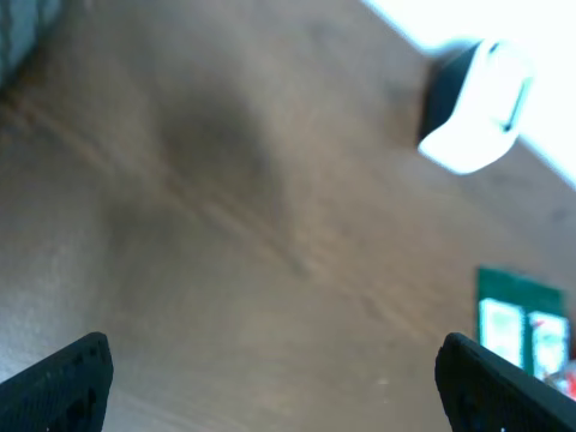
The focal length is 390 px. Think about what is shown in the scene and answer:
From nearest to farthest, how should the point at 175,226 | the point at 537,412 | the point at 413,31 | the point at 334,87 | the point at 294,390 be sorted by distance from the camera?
the point at 537,412
the point at 175,226
the point at 294,390
the point at 334,87
the point at 413,31

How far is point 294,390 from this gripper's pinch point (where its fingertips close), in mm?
247

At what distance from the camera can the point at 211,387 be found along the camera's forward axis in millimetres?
284

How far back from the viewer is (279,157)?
36.0 cm

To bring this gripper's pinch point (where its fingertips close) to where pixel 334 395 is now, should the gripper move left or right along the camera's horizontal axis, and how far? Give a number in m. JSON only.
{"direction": "right", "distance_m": 0.044}

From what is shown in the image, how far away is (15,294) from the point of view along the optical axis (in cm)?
23.5

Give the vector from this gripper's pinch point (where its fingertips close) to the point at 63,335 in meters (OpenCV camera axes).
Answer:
(-0.140, 0.043, 0.149)

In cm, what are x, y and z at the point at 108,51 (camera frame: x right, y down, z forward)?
(-14.2, -13.0, 30.0)

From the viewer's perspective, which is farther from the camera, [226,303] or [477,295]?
[477,295]

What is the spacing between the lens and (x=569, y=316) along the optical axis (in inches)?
21.60

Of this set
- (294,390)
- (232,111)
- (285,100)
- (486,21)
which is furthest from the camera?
(486,21)

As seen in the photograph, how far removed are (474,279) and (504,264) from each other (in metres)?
0.07

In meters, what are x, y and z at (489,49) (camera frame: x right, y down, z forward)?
(0.215, -0.178, 0.424)

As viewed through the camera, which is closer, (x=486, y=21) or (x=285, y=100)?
(x=285, y=100)

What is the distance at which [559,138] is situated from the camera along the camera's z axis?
574mm

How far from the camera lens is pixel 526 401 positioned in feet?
0.22

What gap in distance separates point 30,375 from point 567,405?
3.62 inches

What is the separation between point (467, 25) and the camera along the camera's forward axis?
470mm

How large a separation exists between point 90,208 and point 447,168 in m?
0.40

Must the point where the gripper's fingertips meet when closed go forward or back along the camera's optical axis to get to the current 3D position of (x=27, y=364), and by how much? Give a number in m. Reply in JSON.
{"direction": "forward", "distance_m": 0.136}

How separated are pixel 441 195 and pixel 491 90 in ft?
0.41

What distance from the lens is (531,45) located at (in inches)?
18.39

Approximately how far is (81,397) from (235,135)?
283mm

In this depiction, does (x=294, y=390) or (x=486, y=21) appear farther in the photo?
(x=486, y=21)

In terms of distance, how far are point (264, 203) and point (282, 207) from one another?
18mm

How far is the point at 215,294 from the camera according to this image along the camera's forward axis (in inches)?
11.86

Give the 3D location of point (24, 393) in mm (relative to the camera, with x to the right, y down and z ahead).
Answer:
(-45, 30, 64)
